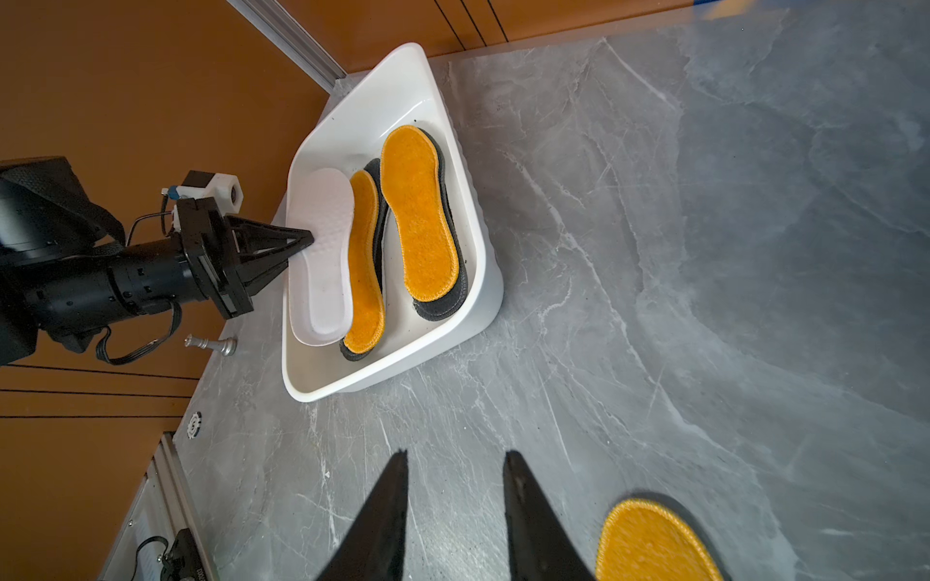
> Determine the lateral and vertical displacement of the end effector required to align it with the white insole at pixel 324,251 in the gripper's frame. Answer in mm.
Move the gripper 142mm left and 38mm down.
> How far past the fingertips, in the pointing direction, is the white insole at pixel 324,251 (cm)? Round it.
The white insole at pixel 324,251: 26cm.
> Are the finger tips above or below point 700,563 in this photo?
The finger tips appear above point 700,563 in the photo.
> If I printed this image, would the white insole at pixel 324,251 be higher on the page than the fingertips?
Yes.
